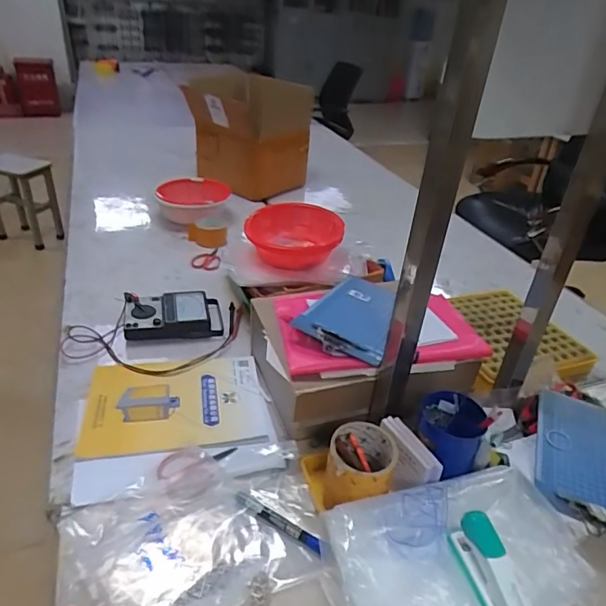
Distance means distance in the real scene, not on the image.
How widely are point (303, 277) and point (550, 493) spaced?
59.2 cm

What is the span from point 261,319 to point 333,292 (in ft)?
0.458

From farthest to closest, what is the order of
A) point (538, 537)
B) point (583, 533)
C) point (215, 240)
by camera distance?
point (215, 240) > point (583, 533) > point (538, 537)

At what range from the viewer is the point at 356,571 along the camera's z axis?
545 millimetres

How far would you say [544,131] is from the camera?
60.4 centimetres

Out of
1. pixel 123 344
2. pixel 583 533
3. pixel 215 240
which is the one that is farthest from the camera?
pixel 215 240

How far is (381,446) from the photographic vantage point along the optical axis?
66.4 cm

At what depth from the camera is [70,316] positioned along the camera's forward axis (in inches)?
40.13

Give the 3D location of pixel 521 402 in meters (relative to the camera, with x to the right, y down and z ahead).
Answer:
(0.356, 0.162, 0.806)

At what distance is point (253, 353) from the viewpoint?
36.93 inches

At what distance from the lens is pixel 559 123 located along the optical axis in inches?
23.18

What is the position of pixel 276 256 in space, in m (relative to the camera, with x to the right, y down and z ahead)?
(-0.057, -0.098, 1.034)

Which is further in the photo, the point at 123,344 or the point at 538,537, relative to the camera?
the point at 123,344

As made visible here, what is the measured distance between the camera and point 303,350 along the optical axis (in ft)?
2.439

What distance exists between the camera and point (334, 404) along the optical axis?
71.6 centimetres

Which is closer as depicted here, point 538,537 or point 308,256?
point 538,537

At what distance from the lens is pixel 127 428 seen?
767mm

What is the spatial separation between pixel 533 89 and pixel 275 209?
26.84 inches

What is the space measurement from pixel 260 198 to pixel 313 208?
28.31 inches

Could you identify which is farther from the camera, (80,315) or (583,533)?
(80,315)

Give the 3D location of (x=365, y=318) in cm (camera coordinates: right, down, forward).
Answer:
(10.1, 2.5, 80.1)

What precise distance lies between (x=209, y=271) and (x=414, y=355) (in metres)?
0.655

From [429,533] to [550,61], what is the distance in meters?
0.536
